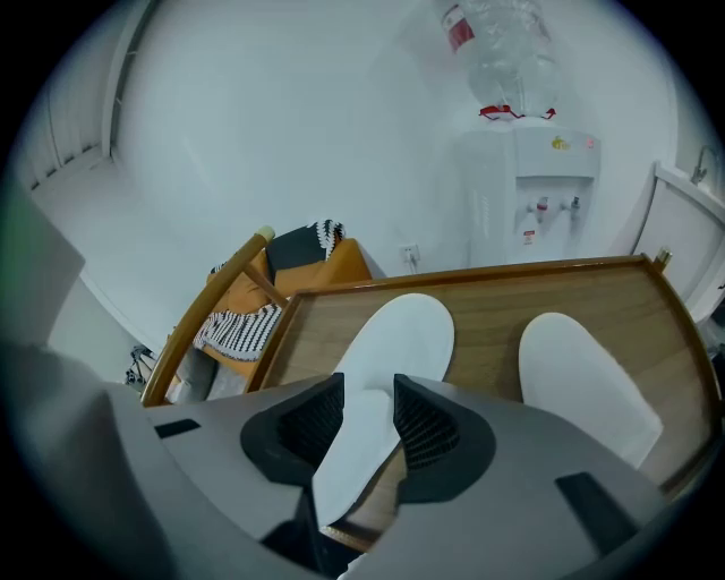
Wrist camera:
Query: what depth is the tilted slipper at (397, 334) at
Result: about 195 mm
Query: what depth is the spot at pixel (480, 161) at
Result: about 334 mm
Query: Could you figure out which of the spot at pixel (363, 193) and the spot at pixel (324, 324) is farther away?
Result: the spot at pixel (363, 193)
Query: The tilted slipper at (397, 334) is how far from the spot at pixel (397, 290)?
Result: about 78 mm
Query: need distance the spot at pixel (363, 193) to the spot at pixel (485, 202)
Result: about 464 mm
